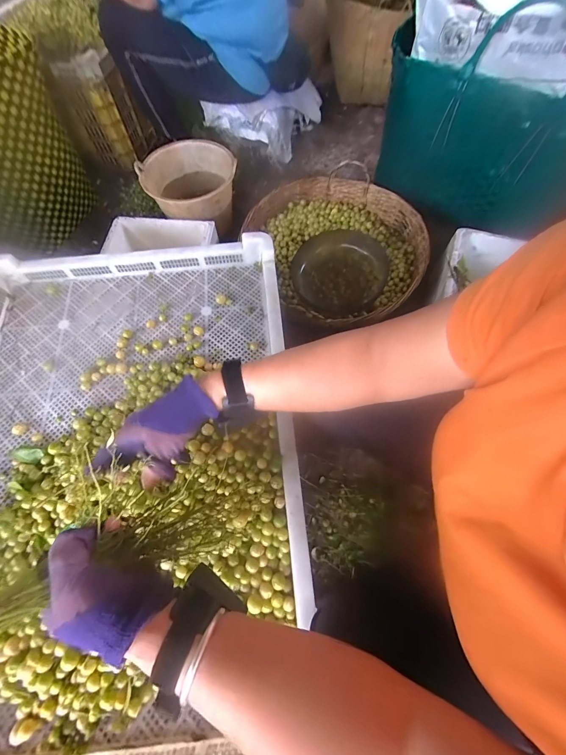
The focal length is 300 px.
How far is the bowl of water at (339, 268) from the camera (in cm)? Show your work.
Edge pixels: (290, 272), (389, 272)
Actual size ≈ 26.4 cm
Size in pixels = 389 - 290 = 99 px
Distance = focal length · actual size / size in pixels = 300 · 26.4 / 99 = 80.0 cm
